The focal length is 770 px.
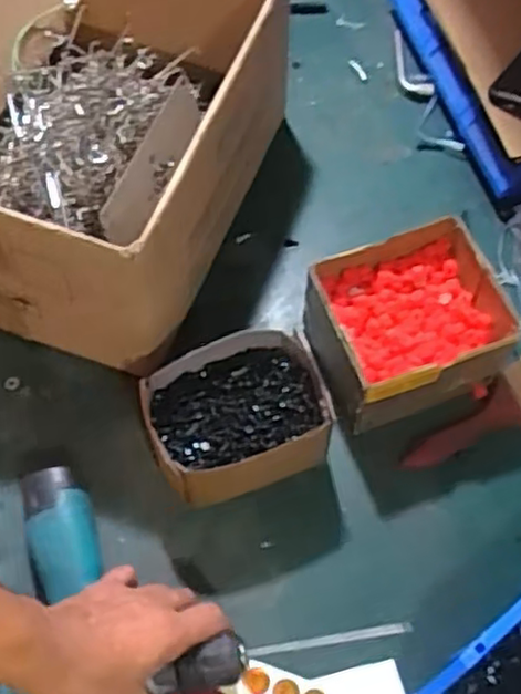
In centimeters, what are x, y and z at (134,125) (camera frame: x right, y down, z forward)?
(-12.0, -21.0, 75.1)

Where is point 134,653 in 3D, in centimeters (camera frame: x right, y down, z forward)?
(-8.4, 20.4, 50.5)

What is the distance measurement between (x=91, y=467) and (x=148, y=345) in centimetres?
12.4

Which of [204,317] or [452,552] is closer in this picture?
[452,552]

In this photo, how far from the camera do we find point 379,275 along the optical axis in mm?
706

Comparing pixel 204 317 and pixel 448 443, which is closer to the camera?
pixel 448 443

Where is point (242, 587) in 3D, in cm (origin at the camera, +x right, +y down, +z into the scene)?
(-1.5, 20.3, 64.2)

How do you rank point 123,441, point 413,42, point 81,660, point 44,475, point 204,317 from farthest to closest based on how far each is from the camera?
point 413,42 > point 204,317 > point 123,441 > point 44,475 > point 81,660

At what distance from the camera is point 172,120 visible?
70.3 cm

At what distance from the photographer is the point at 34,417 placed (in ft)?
2.369

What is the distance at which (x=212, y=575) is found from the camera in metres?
0.647

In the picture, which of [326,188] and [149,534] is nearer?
[149,534]

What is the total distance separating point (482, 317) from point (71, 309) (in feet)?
1.188

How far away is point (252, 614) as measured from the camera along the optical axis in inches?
24.83

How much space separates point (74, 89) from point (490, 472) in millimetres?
544

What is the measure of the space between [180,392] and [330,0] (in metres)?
0.601

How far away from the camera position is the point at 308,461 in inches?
26.90

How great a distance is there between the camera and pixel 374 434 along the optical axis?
70.2cm

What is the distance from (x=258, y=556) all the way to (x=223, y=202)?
1.076 ft

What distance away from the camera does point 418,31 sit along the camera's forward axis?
0.930 m

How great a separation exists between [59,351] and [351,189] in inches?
14.44

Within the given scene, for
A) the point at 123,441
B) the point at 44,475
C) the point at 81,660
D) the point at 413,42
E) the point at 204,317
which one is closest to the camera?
the point at 81,660

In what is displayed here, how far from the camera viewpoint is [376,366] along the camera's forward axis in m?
0.665
